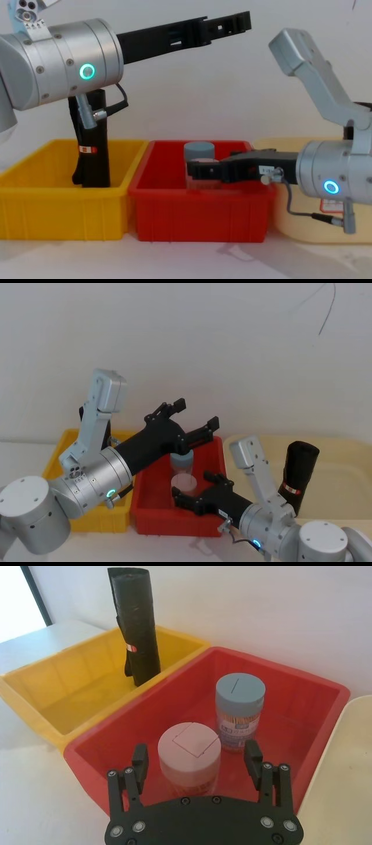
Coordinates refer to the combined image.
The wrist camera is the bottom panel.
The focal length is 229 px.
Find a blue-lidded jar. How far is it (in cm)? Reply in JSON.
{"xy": [239, 691], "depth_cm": 22.4}
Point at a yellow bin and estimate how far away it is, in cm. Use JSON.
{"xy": [70, 682], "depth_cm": 36.5}
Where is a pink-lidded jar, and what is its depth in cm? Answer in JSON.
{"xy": [189, 743], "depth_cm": 17.6}
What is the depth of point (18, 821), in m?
0.229
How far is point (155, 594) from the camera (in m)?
0.402
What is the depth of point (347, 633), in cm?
25.1
